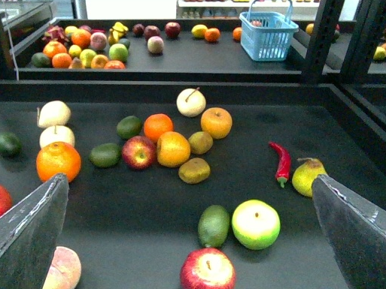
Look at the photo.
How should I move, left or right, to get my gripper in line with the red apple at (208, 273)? For the red apple at (208, 273), it's right.
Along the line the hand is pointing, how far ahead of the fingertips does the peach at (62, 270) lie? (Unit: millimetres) 192 millimetres along the approach axis.
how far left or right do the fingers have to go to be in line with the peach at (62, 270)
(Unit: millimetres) Around 159 millimetres to the left.
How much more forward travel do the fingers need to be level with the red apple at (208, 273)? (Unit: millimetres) The red apple at (208, 273): 187 millimetres.
